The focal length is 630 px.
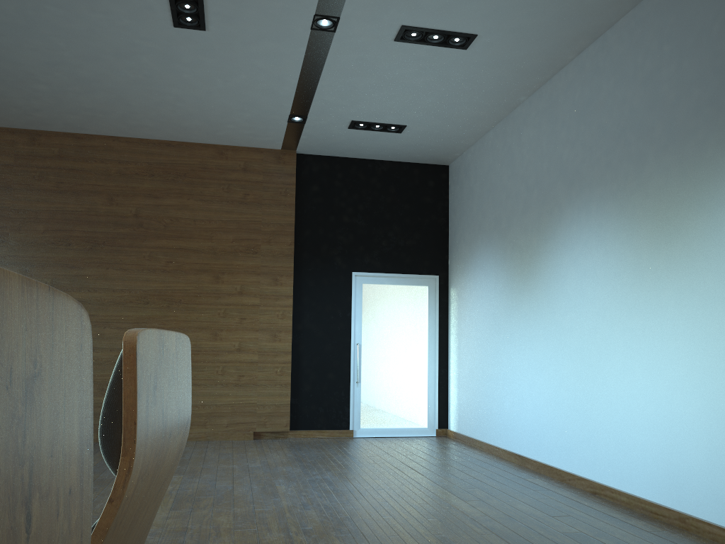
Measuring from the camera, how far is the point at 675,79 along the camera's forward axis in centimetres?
425

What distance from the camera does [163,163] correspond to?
25.7ft

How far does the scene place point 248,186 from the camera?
8.02m

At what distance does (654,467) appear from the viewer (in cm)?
434

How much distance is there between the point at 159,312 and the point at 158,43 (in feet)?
11.0

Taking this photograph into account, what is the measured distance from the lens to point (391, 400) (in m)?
8.32

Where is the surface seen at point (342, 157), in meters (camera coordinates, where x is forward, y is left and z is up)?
(8.41, 0.27, 1.92)

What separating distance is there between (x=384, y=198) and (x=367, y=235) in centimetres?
56

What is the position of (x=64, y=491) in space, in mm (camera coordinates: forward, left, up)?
(353, 167, -107)

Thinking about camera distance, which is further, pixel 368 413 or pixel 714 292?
pixel 368 413

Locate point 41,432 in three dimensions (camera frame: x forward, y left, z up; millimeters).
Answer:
(312, 160, -65)

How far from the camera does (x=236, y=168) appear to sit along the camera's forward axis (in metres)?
8.01

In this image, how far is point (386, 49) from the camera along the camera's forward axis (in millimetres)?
5424

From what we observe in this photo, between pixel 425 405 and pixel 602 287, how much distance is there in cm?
386

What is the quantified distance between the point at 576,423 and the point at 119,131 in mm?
6090

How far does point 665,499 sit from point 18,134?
7729mm

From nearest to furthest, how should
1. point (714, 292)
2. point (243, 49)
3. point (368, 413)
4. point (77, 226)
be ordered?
1. point (714, 292)
2. point (243, 49)
3. point (77, 226)
4. point (368, 413)

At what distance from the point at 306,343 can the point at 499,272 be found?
105 inches

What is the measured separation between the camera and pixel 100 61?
573cm

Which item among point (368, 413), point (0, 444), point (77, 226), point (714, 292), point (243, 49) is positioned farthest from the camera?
point (368, 413)

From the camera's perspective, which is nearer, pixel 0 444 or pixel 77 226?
pixel 0 444

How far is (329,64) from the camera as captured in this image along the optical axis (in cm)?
572
